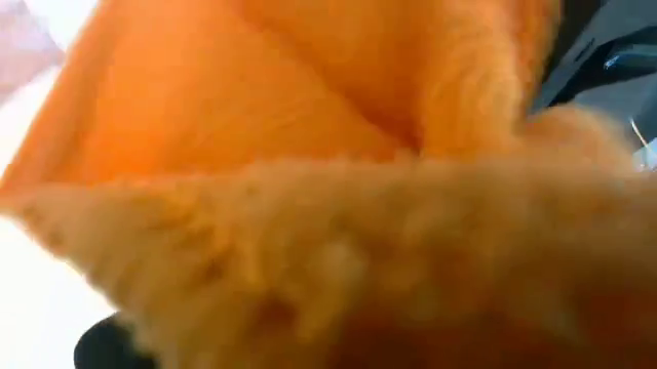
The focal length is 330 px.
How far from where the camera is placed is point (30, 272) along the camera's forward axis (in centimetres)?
20.4

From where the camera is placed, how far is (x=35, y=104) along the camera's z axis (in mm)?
176

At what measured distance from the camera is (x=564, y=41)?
0.09 m

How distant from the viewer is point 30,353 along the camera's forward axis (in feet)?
0.73

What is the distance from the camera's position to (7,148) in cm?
17.1

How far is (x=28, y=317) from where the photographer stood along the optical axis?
211 millimetres

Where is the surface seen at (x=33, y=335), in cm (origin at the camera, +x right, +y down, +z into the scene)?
(-19.7, 10.1, 21.9)

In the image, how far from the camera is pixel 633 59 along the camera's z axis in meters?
0.12

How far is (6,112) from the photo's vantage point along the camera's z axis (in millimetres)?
166

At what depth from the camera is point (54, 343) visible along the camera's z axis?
238 mm
